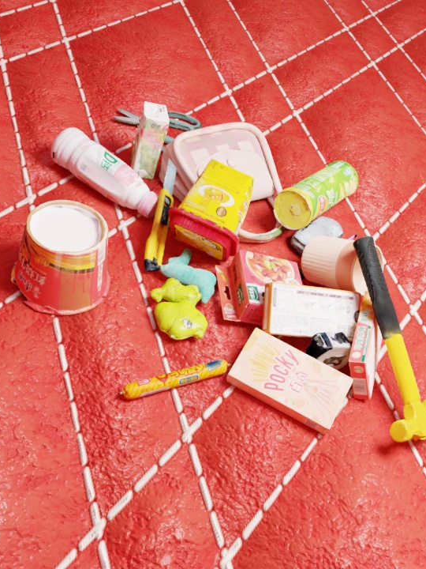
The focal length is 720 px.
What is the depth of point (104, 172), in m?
1.152
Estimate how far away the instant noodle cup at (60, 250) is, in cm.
100.9
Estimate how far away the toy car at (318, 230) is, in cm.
125.6
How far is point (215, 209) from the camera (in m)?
1.077
